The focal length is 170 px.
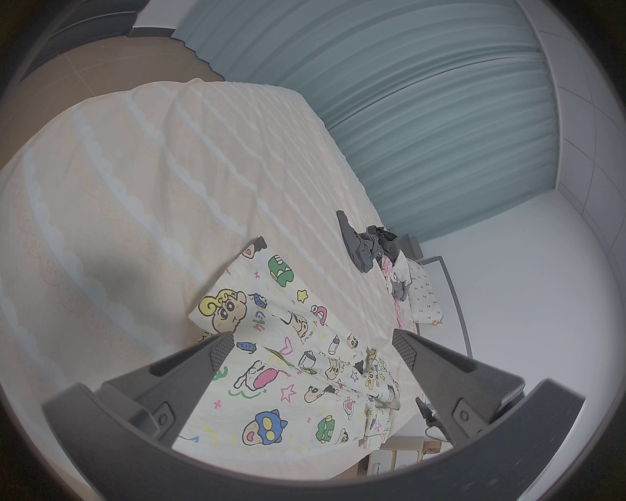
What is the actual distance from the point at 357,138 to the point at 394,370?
1.525 metres

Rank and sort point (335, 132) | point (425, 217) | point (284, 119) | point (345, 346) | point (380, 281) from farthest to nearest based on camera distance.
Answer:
1. point (425, 217)
2. point (335, 132)
3. point (380, 281)
4. point (284, 119)
5. point (345, 346)

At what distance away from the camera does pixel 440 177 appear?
1.282 m

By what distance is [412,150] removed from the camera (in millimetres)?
1171

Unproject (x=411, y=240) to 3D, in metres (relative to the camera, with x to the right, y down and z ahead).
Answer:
(1.237, -0.129, 1.907)

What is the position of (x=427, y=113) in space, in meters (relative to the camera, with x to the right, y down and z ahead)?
(0.898, -1.063, 0.914)

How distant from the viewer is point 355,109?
102.0cm

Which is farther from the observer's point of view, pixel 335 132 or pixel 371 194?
pixel 371 194

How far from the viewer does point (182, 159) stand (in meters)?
0.164

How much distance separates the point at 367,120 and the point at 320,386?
1534 millimetres

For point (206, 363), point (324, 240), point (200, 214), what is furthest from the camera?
point (324, 240)

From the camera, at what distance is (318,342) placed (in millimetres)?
243

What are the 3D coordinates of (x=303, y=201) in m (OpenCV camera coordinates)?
(-0.019, -0.114, 0.381)

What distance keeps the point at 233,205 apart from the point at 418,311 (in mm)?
1504

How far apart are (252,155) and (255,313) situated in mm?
273

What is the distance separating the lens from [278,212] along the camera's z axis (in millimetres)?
292

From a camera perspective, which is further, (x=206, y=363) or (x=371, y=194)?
(x=371, y=194)

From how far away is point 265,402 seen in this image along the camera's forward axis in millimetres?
137

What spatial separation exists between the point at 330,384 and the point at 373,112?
154.2cm

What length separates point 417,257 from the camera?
1752mm

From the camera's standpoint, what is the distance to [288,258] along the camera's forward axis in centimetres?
27.6

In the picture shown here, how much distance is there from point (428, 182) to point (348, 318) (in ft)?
5.356

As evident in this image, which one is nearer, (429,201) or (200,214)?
(200,214)
